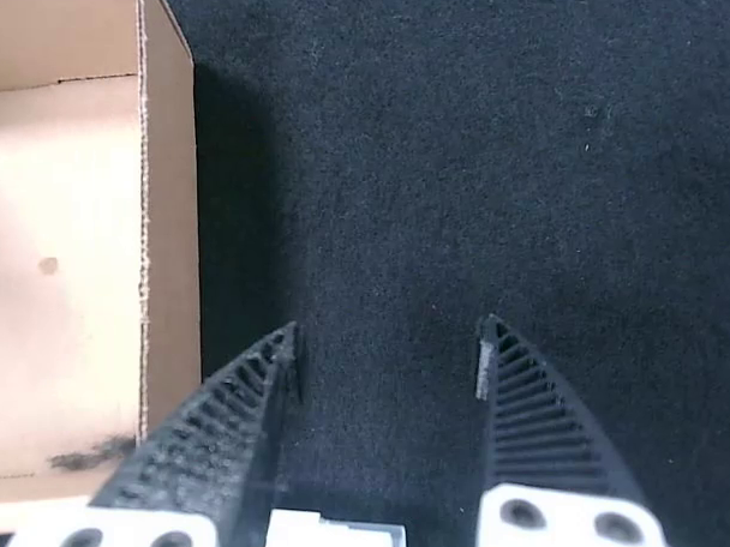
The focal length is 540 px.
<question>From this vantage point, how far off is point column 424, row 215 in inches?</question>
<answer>7.3 inches</answer>
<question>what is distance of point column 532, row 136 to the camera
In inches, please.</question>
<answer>7.5 inches</answer>
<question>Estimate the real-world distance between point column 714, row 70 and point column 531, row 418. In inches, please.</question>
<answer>6.5 inches</answer>
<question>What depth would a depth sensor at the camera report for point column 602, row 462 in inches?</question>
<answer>3.5 inches</answer>
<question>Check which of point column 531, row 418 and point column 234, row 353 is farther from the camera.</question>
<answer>Point column 234, row 353</answer>
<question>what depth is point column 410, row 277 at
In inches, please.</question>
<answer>7.1 inches</answer>
